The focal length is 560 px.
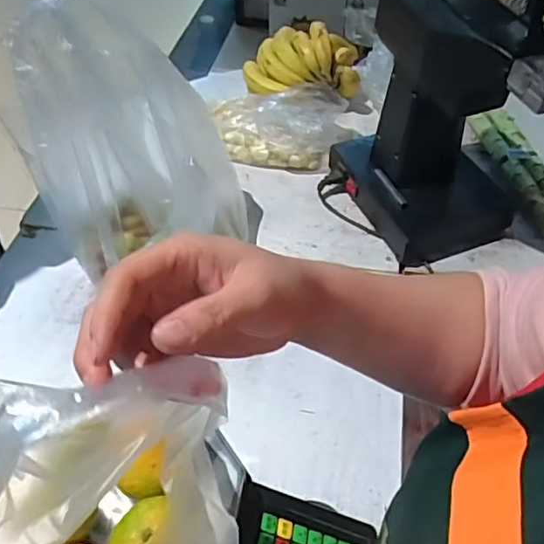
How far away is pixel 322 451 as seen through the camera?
0.689 metres

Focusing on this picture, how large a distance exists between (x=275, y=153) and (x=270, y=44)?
0.793 ft

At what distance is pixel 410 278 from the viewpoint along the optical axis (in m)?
0.393

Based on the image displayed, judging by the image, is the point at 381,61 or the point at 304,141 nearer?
the point at 304,141

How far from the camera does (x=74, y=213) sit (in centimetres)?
81.5

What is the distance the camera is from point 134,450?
306 mm

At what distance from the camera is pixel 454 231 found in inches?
34.09

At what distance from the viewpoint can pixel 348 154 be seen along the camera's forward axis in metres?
0.955

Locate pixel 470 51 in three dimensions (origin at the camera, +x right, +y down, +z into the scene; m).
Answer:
(0.233, -0.259, 0.645)

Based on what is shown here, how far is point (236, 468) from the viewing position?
0.520m

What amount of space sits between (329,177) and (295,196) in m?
0.068

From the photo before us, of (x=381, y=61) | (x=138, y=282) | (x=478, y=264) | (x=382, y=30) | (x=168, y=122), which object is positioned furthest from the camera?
(x=381, y=61)

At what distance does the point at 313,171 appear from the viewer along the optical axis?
3.430 ft

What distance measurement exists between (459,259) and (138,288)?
71.4 cm

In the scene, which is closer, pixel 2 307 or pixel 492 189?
pixel 2 307

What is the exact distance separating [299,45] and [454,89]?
0.451 metres

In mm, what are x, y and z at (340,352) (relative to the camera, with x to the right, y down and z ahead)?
(45, 52, 372)

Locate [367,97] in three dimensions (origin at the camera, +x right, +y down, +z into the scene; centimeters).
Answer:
(19.3, -35.4, 112.1)

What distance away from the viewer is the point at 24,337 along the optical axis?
0.785 m

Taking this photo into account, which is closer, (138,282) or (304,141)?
(138,282)

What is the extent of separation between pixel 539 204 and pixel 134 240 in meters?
0.641

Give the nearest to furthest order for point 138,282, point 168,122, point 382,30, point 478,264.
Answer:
point 138,282 < point 168,122 < point 382,30 < point 478,264

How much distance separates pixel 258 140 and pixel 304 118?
0.091 metres
